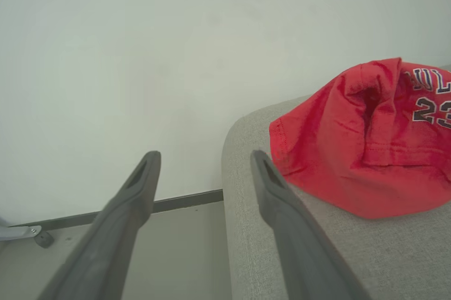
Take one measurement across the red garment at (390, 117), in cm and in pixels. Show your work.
Actual size ≈ 13.5 cm
Edge pixels: (383, 59), (403, 214)
Size in pixels = sqrt((403 - 383)^2 + (214 - 59)^2) = 156 px
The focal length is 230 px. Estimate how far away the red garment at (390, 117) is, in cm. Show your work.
Depth = focal length * actual size / size in pixels = 230 * 13.5 / 156 = 19.9 cm
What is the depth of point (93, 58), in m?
0.467
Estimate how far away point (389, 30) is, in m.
0.438
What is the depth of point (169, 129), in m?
0.571
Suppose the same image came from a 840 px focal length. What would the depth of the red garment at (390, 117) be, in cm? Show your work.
Depth = focal length * actual size / size in pixels = 840 * 13.5 / 156 = 72.7 cm
